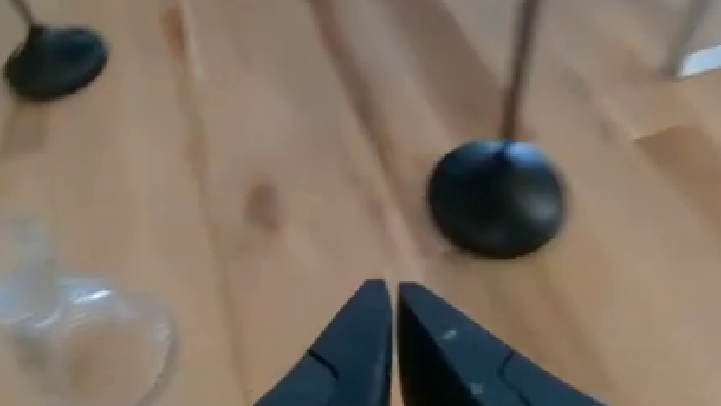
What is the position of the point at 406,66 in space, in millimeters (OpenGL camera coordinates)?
(28, 84, -350)

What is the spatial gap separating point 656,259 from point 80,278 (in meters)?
0.28

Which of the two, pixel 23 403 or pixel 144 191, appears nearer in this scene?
pixel 23 403

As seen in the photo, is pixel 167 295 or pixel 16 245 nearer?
pixel 167 295

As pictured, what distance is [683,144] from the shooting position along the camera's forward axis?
29.7 cm

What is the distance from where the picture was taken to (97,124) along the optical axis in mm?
341

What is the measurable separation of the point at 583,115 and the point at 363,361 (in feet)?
0.92

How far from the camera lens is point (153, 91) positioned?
1.167 feet

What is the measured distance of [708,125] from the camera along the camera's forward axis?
0.30m

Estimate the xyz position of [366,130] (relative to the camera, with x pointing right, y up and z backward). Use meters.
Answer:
(0.003, 0.041, -0.320)

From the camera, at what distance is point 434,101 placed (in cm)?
32.9

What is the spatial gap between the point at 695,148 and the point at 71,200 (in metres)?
0.34

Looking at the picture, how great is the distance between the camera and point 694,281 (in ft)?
0.82

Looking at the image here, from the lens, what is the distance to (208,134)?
329mm

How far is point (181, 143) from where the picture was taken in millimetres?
327

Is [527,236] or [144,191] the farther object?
[144,191]

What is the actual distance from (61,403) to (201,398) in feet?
0.21
